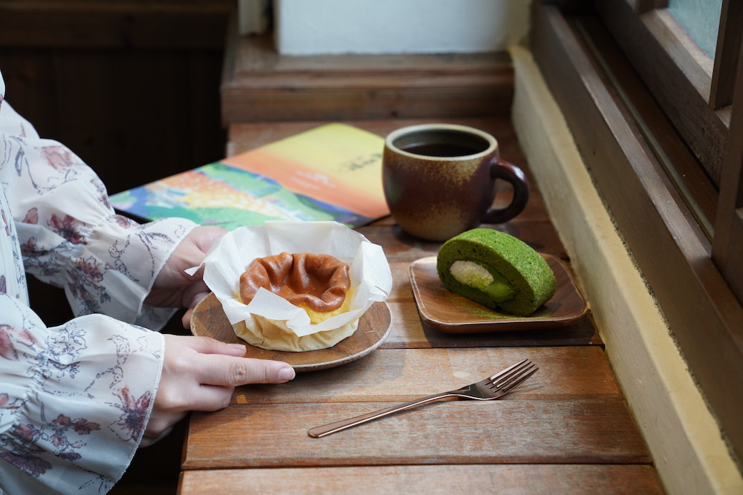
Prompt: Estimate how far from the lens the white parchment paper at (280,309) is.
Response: It's 792 mm away.

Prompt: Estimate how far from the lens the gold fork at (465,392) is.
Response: It's 790 mm away.

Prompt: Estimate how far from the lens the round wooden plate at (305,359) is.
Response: It's 799 mm away.

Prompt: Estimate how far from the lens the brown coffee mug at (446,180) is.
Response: It's 933 mm away.

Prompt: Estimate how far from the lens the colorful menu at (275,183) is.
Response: It's 1076 mm away.

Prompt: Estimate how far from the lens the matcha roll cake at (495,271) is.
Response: It's 861 mm away.

